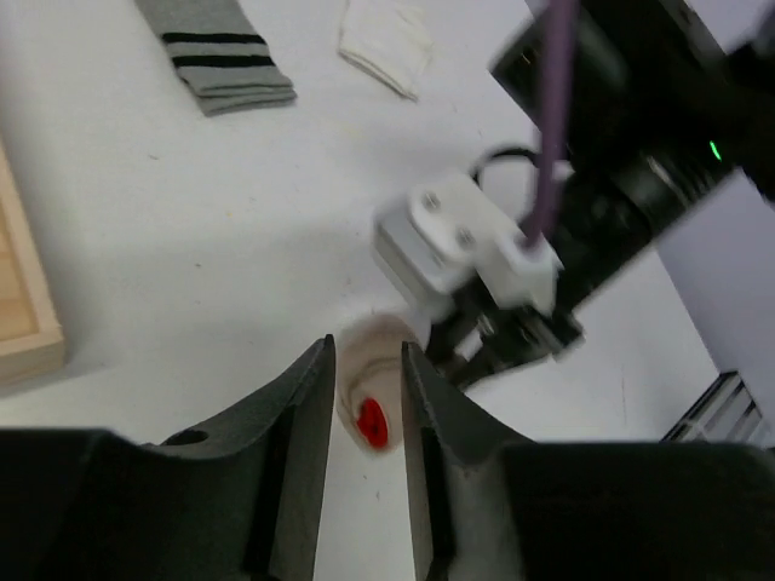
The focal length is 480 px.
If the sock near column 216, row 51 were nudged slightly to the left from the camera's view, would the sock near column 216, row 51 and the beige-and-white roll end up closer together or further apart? further apart
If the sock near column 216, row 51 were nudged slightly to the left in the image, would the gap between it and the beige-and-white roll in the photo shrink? no
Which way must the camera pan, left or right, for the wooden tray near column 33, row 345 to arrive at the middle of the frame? left
